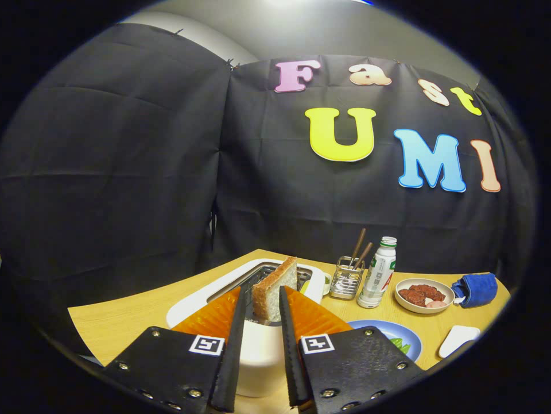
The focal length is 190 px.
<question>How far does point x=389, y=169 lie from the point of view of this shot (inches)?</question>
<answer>24</answer>
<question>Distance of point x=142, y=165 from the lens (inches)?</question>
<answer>21</answer>
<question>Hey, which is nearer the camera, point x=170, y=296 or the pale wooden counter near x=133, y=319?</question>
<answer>pale wooden counter near x=133, y=319</answer>
